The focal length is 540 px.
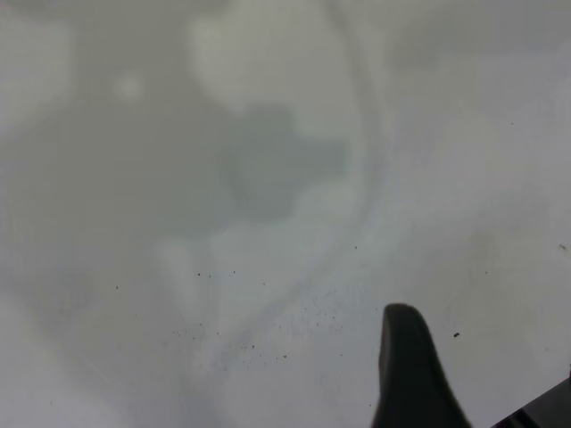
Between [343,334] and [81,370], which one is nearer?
[81,370]

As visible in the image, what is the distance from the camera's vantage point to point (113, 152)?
0.25m

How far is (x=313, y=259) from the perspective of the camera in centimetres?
29.8

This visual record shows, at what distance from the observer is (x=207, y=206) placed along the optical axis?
0.27 metres

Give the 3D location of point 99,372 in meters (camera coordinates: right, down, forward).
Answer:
(-0.100, 0.079, 0.287)

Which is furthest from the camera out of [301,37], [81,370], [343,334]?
[343,334]

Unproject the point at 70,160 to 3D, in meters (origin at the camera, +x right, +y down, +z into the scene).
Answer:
(-0.100, -0.027, 0.248)

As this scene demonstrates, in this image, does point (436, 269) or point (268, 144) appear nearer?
point (268, 144)

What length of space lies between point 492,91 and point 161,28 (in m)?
0.17

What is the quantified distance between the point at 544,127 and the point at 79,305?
0.27m

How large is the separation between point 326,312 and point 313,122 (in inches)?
4.30

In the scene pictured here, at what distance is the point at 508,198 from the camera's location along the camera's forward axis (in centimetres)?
31.7

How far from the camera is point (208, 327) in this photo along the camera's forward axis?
29.5cm

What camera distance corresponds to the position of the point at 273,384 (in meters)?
0.32

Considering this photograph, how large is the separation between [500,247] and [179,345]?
0.638 feet

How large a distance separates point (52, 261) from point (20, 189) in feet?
0.12

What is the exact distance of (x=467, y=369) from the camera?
0.35 meters

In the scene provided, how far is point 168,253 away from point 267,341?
7.8 cm

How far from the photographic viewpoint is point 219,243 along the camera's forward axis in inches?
11.03

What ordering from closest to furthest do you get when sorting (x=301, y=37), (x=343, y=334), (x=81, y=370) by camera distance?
(x=301, y=37) < (x=81, y=370) < (x=343, y=334)

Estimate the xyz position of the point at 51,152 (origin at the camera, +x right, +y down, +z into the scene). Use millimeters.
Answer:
(-107, -30, 245)

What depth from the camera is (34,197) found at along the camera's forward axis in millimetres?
249
